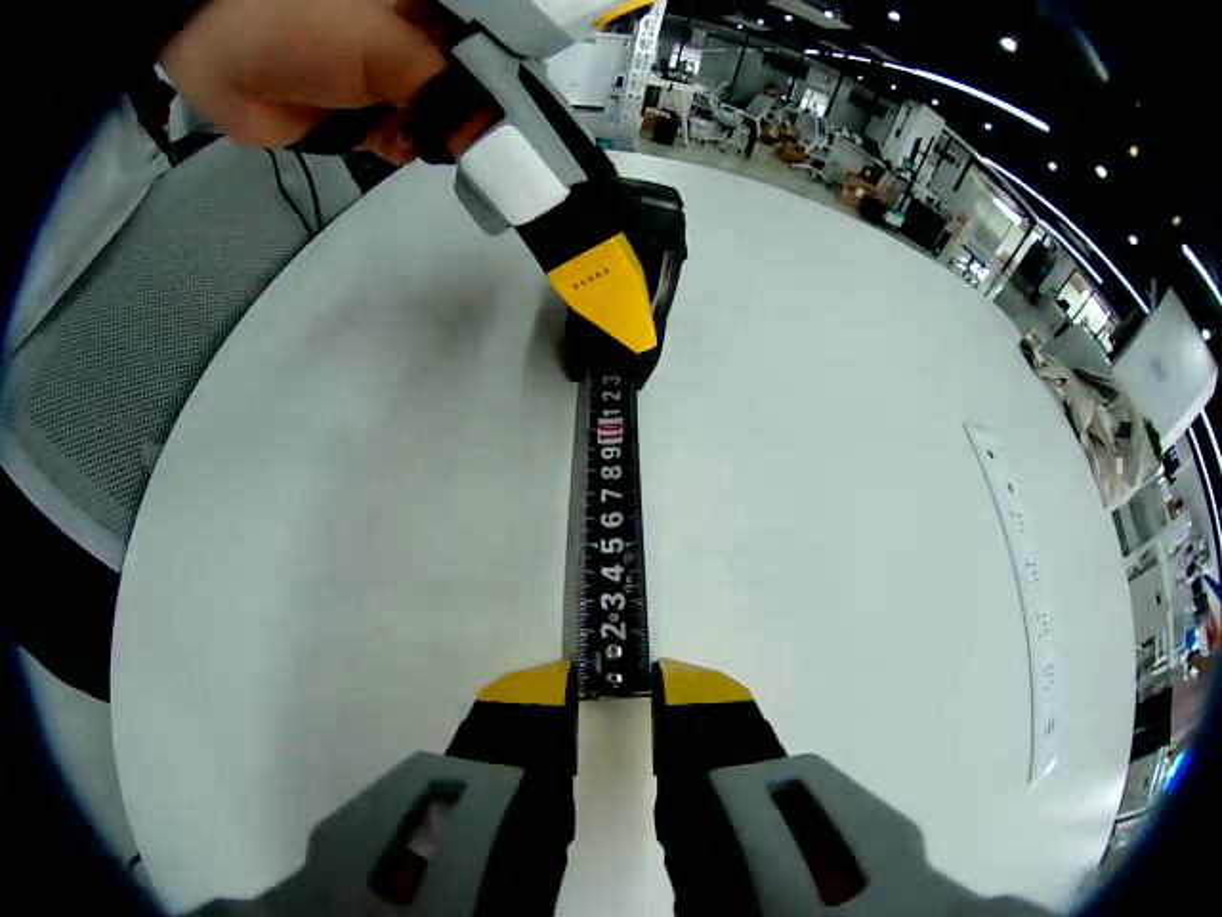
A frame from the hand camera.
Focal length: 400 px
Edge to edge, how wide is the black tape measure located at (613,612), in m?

0.021 metres

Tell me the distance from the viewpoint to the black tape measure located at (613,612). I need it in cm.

11.7 centimetres

